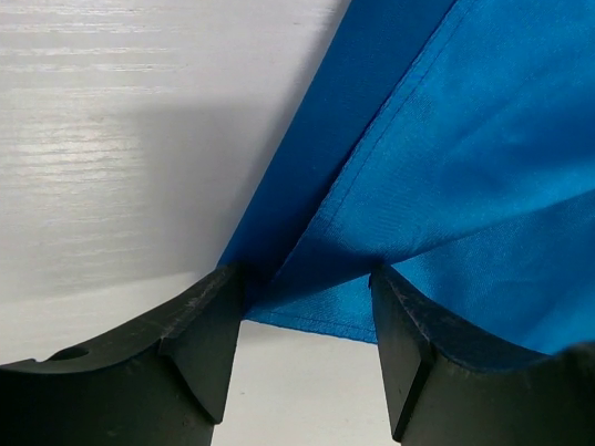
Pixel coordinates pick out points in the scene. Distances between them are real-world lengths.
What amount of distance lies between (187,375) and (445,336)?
2.04 inches

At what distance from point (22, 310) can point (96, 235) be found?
0.04 meters

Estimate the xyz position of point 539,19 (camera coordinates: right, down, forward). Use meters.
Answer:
(0.076, -0.064, 0.130)

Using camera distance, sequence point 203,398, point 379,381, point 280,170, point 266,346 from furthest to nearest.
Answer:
1. point 379,381
2. point 266,346
3. point 280,170
4. point 203,398

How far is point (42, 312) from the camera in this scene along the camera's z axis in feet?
0.51

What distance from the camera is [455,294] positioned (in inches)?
7.26

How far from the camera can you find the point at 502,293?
19.1 centimetres

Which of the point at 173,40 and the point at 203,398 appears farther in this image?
the point at 173,40

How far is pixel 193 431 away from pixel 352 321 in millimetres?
96

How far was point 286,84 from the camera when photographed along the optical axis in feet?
0.43

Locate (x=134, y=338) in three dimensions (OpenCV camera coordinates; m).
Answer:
(-0.031, 0.022, 0.085)

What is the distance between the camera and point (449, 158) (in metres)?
0.15

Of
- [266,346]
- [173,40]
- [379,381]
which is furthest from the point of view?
[379,381]

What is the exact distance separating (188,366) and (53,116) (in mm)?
82

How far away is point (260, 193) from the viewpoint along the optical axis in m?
0.14

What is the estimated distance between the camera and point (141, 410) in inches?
2.66

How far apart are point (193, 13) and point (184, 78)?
1.7 centimetres

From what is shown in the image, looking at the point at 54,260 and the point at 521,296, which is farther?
the point at 521,296

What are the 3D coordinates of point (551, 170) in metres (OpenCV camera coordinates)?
(0.092, -0.019, 0.152)

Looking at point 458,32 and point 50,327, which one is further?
point 50,327

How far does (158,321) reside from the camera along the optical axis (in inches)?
3.72

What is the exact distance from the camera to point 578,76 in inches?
5.62

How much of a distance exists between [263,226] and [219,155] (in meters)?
0.03
